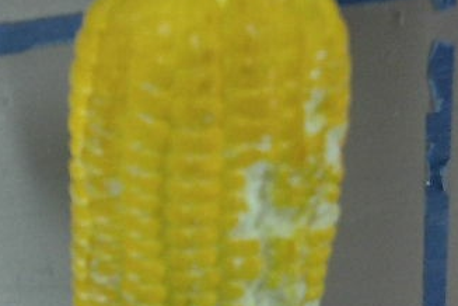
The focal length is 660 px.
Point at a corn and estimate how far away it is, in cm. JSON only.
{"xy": [212, 75], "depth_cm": 11.8}
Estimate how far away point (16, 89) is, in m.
0.205
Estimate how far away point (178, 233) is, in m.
0.126
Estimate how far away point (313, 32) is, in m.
0.120
